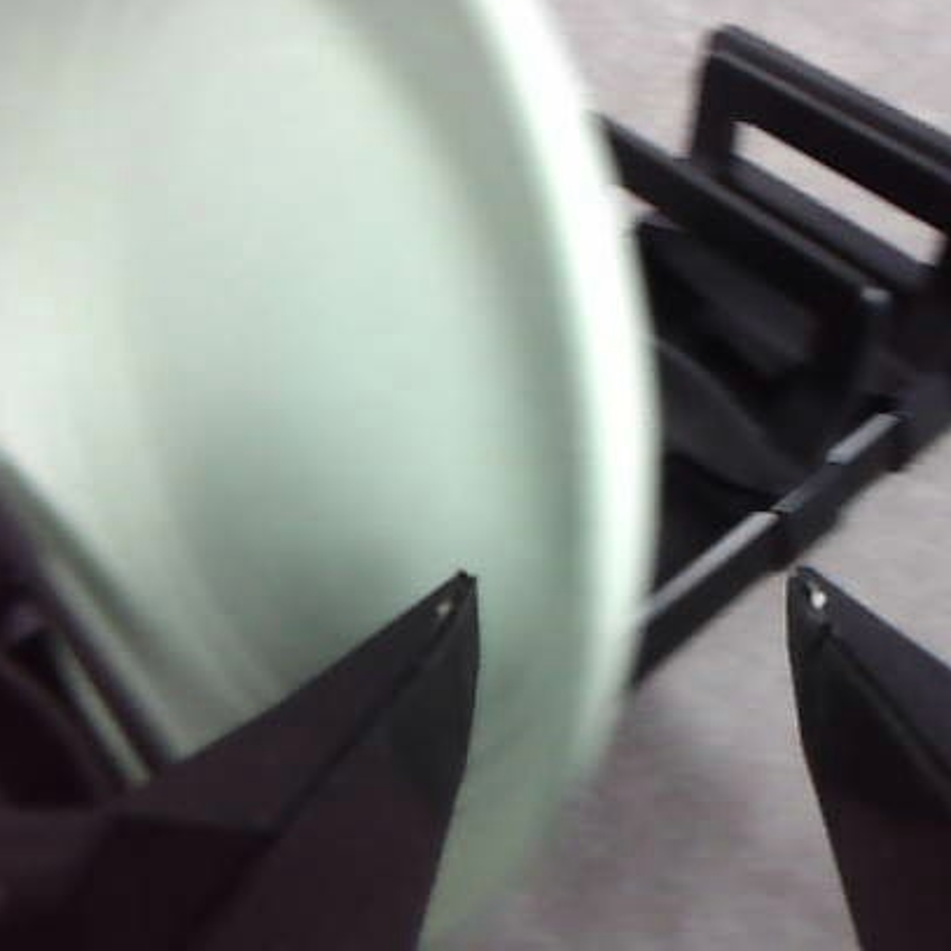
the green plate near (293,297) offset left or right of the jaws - left: 5.9cm
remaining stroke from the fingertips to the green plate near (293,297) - 6.2cm
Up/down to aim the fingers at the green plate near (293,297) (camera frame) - up
